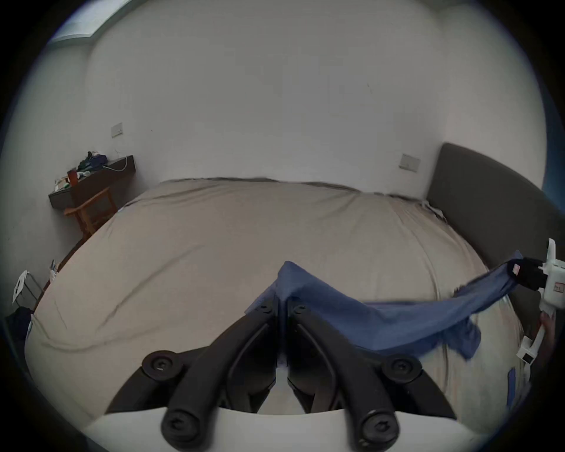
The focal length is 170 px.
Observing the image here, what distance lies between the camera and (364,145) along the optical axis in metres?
0.844

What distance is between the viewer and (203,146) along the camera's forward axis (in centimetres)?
88.4

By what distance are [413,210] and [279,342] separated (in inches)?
42.97

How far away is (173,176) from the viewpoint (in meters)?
0.988

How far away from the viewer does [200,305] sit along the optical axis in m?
0.313

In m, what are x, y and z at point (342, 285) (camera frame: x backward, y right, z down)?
(-0.387, 0.150, 0.146)

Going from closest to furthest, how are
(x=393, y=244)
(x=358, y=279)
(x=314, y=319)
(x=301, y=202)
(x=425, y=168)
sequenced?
(x=314, y=319), (x=358, y=279), (x=393, y=244), (x=301, y=202), (x=425, y=168)

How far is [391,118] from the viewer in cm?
72.2

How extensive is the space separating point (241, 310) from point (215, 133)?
37.35 inches

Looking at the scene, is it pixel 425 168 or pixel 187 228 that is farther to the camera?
pixel 425 168

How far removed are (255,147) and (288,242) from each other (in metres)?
0.654

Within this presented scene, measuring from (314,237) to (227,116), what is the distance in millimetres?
818

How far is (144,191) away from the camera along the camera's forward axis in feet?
3.441

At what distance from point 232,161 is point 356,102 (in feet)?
2.668

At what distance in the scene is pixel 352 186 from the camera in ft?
3.286

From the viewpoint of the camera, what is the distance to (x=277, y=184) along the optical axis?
94.8 cm

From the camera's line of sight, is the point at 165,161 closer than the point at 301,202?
No

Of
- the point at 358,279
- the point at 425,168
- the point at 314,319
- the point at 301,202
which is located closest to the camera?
the point at 314,319

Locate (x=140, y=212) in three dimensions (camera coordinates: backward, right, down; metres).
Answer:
(-0.617, -0.690, -0.068)

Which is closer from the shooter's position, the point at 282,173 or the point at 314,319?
the point at 314,319

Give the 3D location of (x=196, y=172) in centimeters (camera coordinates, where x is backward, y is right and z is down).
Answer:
(-97.9, -57.2, -36.1)

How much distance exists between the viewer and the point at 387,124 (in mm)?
747

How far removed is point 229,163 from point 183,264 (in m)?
0.735
